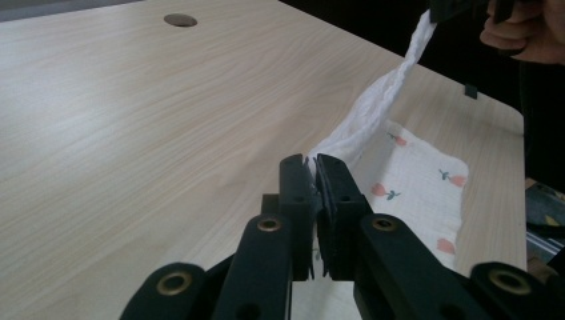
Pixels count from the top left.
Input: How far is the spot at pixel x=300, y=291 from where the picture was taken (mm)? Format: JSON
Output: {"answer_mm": 193}
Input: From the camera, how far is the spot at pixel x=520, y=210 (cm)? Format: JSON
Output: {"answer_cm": 29.8}
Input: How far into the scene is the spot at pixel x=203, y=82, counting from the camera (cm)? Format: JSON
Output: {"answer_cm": 33.9}
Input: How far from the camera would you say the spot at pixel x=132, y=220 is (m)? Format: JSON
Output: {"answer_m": 0.203}
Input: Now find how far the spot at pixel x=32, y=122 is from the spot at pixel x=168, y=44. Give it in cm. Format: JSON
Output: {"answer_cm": 19.3}
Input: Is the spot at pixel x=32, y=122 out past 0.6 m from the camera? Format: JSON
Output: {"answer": false}
